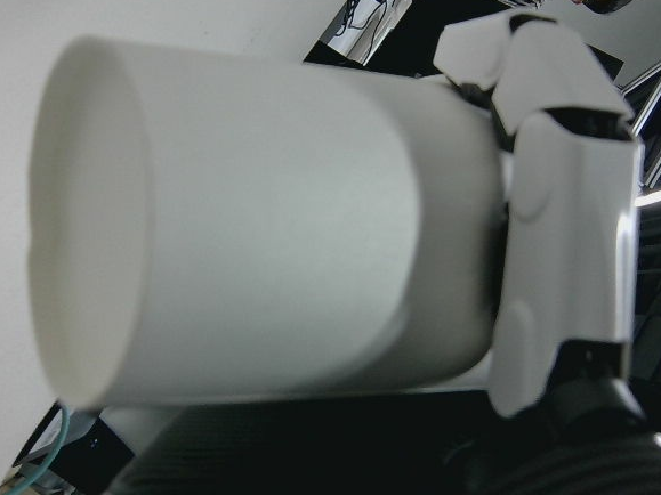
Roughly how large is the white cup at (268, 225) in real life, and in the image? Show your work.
Physical size ≈ 9.2 cm
Edges: (31, 222), (498, 228)
Size in the image = √((498 − 31)² + (228 − 222)²) = 467 px
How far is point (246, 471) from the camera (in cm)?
8.6
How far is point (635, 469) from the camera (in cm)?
6.7
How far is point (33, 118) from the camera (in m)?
0.24
